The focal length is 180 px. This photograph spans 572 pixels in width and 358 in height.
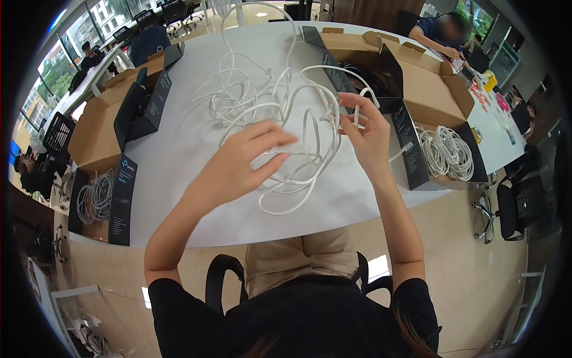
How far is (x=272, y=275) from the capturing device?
460 millimetres

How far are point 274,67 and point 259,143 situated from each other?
446mm

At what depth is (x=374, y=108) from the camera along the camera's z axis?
0.222m

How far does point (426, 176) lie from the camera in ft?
1.021

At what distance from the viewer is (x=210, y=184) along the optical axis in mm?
191

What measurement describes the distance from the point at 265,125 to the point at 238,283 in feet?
1.945

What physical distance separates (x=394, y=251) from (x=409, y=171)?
199 mm

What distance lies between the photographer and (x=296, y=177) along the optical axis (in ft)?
1.231

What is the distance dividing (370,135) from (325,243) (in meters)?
0.390

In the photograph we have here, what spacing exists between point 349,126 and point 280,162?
116 millimetres

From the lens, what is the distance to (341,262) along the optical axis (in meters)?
0.488

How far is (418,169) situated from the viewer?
0.343m

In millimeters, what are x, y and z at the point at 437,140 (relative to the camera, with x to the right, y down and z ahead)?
(404, -103, 370)

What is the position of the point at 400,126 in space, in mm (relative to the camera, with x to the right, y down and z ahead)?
(299, -139, 411)

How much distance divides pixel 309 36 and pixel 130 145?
2.554 ft

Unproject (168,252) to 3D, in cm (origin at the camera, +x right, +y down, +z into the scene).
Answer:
(-19.5, 12.0, 22.9)

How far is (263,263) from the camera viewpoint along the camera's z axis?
48.1cm

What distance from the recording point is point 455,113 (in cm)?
40.7
